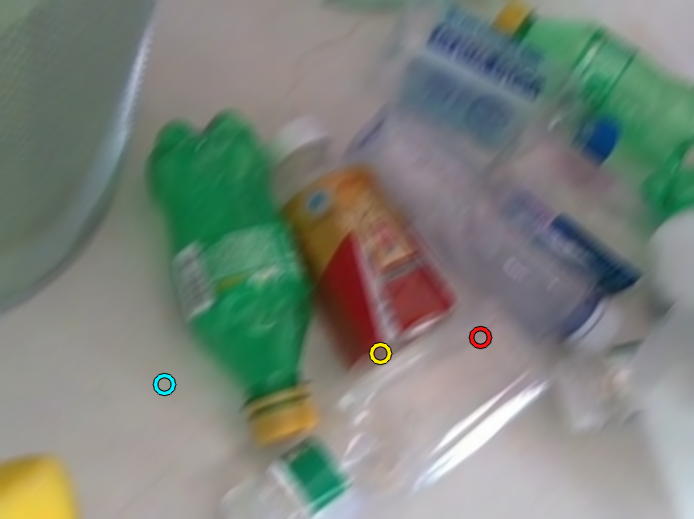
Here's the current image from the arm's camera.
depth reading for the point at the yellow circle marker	14.9 in
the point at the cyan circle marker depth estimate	15.1 in
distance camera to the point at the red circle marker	15.0 in
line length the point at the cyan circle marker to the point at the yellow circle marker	4.2 in
